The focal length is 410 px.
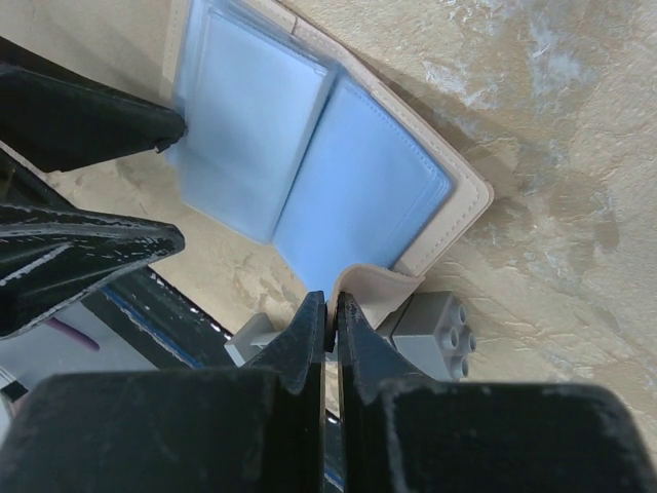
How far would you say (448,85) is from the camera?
141mm

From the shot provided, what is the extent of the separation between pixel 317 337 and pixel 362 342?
0.011 m

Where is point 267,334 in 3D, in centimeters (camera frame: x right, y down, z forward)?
(-4.2, 5.0, 24.6)

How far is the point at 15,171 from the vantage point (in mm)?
312

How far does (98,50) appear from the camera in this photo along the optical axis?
0.694 ft

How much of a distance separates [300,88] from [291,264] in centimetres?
8.5

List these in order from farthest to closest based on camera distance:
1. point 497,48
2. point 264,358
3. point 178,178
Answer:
point 178,178 → point 497,48 → point 264,358

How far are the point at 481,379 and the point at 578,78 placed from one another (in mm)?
126

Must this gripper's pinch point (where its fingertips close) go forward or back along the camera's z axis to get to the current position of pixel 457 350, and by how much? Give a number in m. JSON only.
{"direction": "forward", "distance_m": 0.022}

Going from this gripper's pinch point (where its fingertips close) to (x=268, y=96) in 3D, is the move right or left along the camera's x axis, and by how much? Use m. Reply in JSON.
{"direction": "left", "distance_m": 0.026}

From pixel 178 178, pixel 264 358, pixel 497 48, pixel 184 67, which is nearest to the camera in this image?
pixel 264 358

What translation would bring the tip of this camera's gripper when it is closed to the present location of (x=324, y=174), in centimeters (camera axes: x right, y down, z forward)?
(-0.3, -5.1, 1.8)

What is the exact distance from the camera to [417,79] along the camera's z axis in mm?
145

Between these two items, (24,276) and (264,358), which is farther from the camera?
(24,276)

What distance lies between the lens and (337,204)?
17.0 centimetres

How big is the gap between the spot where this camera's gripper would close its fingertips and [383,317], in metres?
0.028

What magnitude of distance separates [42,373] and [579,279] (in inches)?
26.09

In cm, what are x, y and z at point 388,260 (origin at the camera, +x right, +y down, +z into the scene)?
(2.1, 0.3, 16.4)

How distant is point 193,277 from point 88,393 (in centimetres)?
25.5

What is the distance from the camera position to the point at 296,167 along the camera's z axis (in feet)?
0.572

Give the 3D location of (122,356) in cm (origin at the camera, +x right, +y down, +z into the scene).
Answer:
(-20.8, 10.1, 38.9)

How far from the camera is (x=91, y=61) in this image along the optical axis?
0.714ft

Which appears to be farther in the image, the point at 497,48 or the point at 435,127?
the point at 435,127

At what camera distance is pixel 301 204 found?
182mm

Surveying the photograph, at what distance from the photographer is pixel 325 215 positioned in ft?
0.576

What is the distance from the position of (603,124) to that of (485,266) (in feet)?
0.219

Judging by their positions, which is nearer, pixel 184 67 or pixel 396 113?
pixel 396 113
